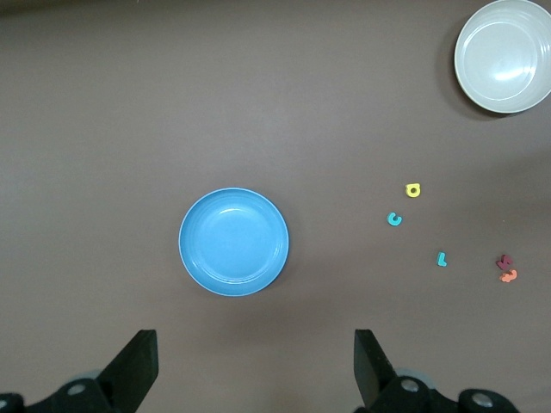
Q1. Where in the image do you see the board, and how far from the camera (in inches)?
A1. board not found

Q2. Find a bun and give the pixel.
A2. not found

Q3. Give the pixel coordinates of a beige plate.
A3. 504,56

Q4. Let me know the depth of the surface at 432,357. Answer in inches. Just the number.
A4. 25.6

